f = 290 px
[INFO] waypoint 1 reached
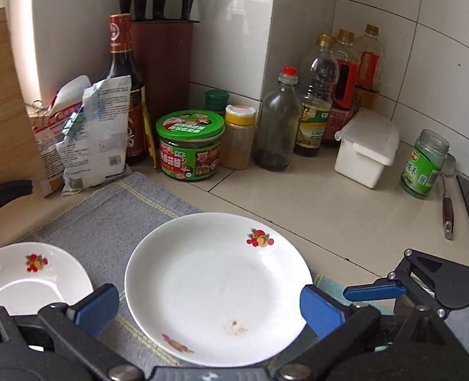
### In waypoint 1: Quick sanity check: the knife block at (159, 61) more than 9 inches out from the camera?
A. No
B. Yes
B. Yes

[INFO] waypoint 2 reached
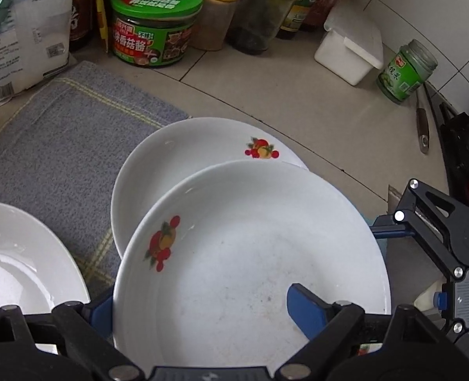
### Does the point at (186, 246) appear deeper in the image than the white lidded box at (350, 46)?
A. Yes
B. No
B. No

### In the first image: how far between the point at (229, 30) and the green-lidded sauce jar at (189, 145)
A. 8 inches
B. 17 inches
A. 8 inches

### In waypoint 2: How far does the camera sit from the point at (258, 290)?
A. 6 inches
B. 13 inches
A. 6 inches

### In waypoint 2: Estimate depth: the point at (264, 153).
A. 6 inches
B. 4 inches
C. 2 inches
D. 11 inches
D. 11 inches

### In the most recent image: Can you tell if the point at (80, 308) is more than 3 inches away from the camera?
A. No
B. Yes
B. Yes

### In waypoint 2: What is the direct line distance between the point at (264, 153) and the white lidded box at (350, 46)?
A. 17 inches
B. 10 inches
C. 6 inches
B. 10 inches

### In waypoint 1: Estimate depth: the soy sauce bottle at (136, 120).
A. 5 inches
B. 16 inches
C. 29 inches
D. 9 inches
B. 16 inches

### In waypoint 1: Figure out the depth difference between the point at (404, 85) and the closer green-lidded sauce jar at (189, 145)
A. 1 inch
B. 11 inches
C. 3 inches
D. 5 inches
B. 11 inches

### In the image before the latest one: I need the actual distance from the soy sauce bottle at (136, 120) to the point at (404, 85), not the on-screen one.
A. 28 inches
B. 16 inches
A. 28 inches

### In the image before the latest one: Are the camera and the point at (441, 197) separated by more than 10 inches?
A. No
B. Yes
B. Yes

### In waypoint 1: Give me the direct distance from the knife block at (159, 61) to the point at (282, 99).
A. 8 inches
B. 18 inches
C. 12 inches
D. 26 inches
A. 8 inches

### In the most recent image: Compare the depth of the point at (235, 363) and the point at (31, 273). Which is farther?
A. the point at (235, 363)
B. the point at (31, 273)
B. the point at (31, 273)

